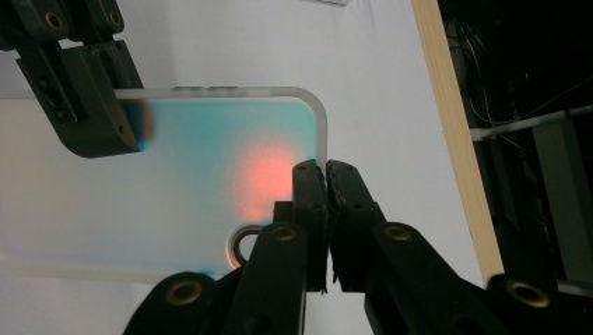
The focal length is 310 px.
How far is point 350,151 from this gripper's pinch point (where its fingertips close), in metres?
0.201

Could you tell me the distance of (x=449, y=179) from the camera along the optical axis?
1.248 feet

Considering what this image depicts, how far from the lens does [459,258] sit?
1.201 feet

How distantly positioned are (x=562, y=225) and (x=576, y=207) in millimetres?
100

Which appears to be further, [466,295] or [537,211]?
[537,211]

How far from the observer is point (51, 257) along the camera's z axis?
0.143m

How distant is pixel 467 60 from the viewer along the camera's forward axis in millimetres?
1599

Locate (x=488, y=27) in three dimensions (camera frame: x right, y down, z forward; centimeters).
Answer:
(105.7, -76.7, 165.0)

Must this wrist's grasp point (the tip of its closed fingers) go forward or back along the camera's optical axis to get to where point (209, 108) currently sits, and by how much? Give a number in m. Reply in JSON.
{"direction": "forward", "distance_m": 0.022}

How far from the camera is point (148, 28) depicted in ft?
0.742

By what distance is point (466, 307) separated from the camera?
0.050 metres

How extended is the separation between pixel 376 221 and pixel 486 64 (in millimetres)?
1873

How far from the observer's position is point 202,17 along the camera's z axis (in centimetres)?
24.8

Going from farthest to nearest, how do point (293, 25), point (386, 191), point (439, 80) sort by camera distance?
point (439, 80) > point (386, 191) > point (293, 25)

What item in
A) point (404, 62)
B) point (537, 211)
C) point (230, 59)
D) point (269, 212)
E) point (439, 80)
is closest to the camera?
point (269, 212)

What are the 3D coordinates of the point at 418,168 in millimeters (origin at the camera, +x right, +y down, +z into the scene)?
(144, 1, 354)

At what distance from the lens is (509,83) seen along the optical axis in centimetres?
170.9

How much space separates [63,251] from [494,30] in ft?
6.675

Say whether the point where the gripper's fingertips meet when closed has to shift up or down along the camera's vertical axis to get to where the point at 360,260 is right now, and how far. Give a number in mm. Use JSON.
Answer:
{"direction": "down", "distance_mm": 18}

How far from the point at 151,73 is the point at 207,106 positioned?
0.387 feet

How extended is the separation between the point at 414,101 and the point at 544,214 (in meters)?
1.898

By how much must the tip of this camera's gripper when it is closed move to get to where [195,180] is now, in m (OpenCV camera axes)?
(-0.055, 0.000, 0.027)

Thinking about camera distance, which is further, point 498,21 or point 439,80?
point 498,21

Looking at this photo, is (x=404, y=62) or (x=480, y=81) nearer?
(x=404, y=62)

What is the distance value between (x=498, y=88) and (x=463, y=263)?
172.0cm

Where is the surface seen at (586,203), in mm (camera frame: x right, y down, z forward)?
(1199, 149, 1245)

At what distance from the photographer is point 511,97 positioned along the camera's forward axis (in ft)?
5.634
